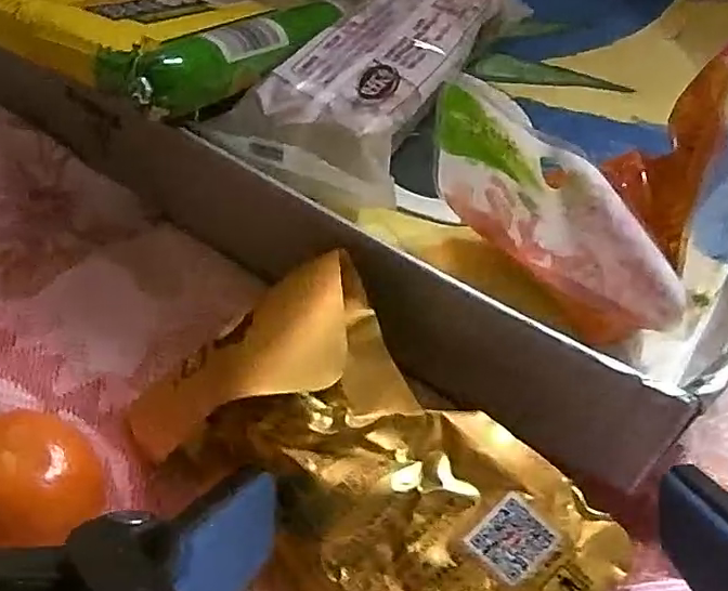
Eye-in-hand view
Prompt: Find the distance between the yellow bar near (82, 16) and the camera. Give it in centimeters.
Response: 19.6 centimeters

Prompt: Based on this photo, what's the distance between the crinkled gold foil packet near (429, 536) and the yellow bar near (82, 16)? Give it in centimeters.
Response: 15.4 centimeters

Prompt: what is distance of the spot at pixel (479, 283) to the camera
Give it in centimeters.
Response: 21.2 centimeters

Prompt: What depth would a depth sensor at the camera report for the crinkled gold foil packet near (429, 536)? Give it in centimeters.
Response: 15.1 centimeters

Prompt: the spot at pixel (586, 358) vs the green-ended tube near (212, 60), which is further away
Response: the green-ended tube near (212, 60)

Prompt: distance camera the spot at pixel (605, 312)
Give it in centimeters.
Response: 18.5 centimeters

